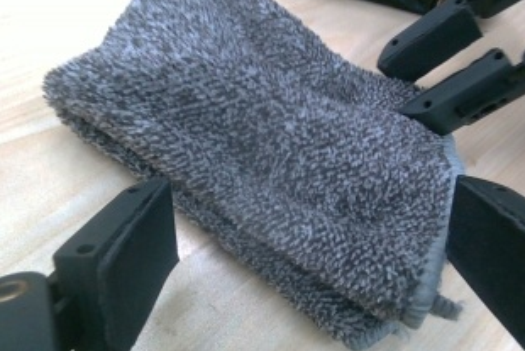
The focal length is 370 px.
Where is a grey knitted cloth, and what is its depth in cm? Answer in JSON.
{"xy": [212, 95], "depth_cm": 10.1}
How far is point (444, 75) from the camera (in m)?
0.196
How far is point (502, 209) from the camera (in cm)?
7.6
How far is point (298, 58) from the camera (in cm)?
12.7
